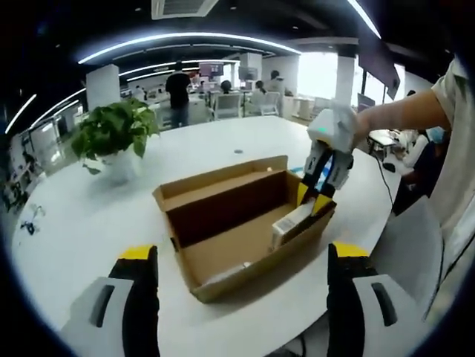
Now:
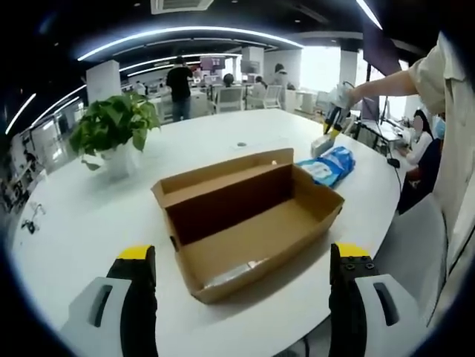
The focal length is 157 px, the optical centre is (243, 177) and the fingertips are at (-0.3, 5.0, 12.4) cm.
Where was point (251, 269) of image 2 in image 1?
[247, 266]
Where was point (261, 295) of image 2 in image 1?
[258, 294]
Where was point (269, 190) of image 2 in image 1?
[264, 195]
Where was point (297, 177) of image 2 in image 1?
[291, 183]
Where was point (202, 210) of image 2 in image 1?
[202, 213]
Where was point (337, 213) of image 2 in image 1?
[329, 217]
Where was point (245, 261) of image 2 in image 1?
[242, 262]
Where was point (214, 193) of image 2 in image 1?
[213, 197]
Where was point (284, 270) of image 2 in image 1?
[279, 270]
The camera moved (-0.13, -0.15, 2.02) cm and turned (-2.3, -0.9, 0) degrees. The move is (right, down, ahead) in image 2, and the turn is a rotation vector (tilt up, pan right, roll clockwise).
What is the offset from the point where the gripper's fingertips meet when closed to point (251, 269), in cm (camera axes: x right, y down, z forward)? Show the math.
Same point in image 1: (247, 266)
Lens distortion: large, but it has little effect on this depth
Without the rotation = (247, 266) rotated by (2.3, 0.9, 0) degrees = (249, 258)
Disparity in y = 258 - 269 = -11 px
Pixels from centre = 258 - 177 = 81 px
Depth = (focal length · move down - pixels from centre · move ahead) / disparity = (157 · (-0.15) - 81 · 2.02) / (-11) = (-23.55 - 163.62) / (-11) = -187.17 / (-11) = 17.0 cm
Right of the camera ≈ 1.0 cm
Down from the camera ≈ 11.3 cm
From the fingertips = (right, down, depth) - fingertips = (1.0, 11.3, 17.0) - (-0.3, 5.0, 12.4) = (1.3, 6.3, 4.6) cm
Between the fingers? no
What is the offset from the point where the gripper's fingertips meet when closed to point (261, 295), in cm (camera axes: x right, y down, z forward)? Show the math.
Same point in image 1: (258, 294)
Lens distortion: too large to triangulate
Estimated depth ≈ 19.7 cm
Right of the camera ≈ 2.9 cm
Down from the camera ≈ 18.8 cm
From the fingertips = (right, down, depth) - fingertips = (2.9, 18.8, 19.7) - (-0.3, 5.0, 12.4) = (3.2, 13.8, 7.3) cm
Between the fingers? no
